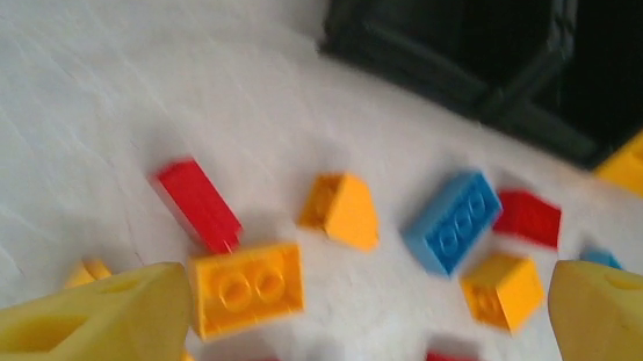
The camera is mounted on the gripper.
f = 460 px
**If the robot picked up the small yellow plastic brick at pixel (x=504, y=291) and carried it to the red block at pixel (x=212, y=222), would that object end up farther from the camera or closer to it than where it started?**
closer

**To get to the small yellow plastic brick at pixel (x=504, y=291), must the red block at pixel (x=212, y=222) move right or left in the picture?**
right

**Is the small yellow plastic brick at pixel (x=504, y=291) too wide for the robot's fingers, which open to 7.6 cm? Reply YES or NO.**
NO

**relative to the red block at pixel (x=212, y=222), is the small yellow plastic brick at pixel (x=504, y=291) down or up in the photo**
down

